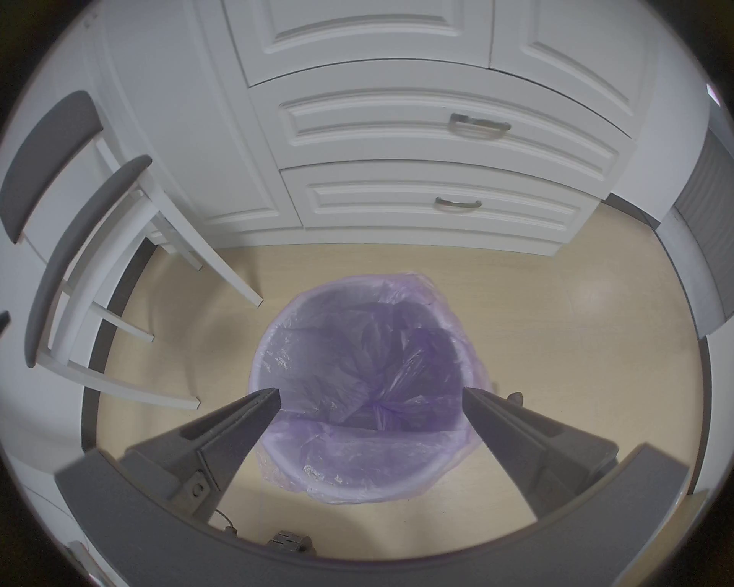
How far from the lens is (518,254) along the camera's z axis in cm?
52.2

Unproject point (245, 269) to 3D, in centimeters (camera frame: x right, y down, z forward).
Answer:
(-40.0, -8.1, 58.4)

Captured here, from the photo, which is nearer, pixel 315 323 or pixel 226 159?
pixel 315 323

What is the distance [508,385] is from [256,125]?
0.752 m

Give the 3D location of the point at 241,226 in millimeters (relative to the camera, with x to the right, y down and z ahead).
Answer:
(-390, -210, 534)

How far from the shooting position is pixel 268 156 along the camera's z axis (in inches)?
13.45

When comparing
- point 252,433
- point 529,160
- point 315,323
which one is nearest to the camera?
point 252,433

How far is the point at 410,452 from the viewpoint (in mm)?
151

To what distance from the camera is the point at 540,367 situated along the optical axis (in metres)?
0.365

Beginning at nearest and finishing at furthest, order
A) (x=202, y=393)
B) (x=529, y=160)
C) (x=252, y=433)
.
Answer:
(x=252, y=433)
(x=529, y=160)
(x=202, y=393)

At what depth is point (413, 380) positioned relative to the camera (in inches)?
8.80

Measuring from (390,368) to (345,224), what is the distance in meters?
0.398

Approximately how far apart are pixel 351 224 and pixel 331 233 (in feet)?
0.247

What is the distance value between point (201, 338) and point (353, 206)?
1.887ft

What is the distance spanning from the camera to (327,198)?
439mm

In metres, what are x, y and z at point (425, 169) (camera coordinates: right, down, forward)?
(0.118, -0.252, 0.352)

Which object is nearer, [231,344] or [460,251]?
[231,344]

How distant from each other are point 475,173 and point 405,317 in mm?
346

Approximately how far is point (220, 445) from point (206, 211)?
0.690 m

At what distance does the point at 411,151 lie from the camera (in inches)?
12.57

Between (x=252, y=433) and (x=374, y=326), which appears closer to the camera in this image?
(x=252, y=433)

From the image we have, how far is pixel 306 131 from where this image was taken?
29.7 centimetres

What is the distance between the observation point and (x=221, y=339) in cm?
47.0
